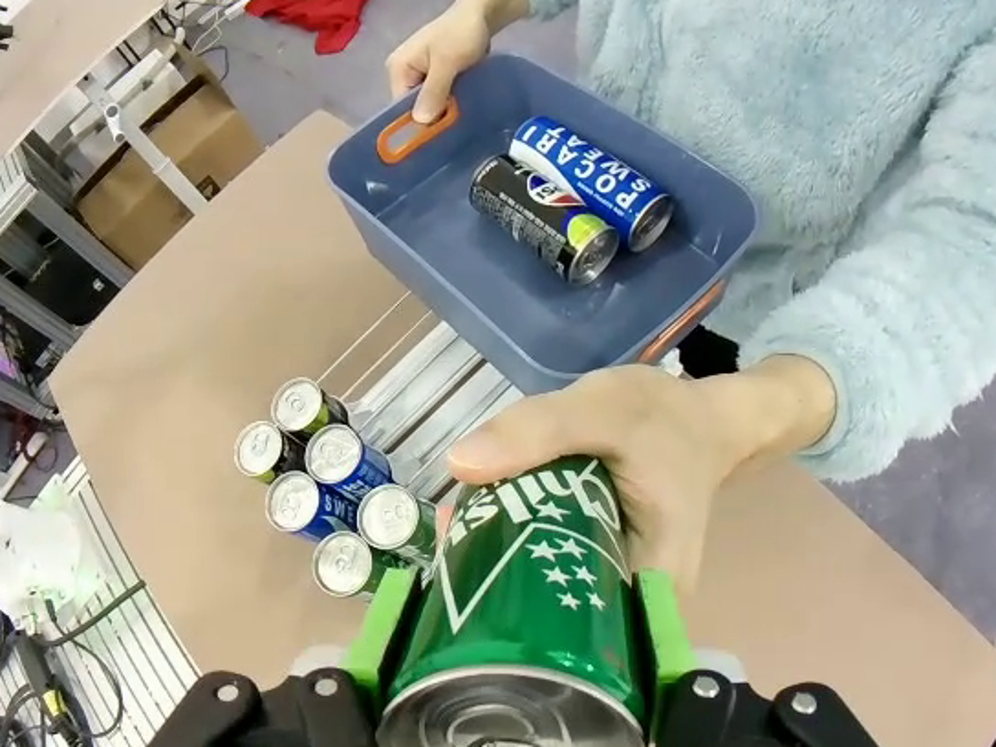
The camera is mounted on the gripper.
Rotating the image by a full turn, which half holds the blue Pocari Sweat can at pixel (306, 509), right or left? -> left
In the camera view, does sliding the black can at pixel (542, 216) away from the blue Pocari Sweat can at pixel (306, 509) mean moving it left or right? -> right
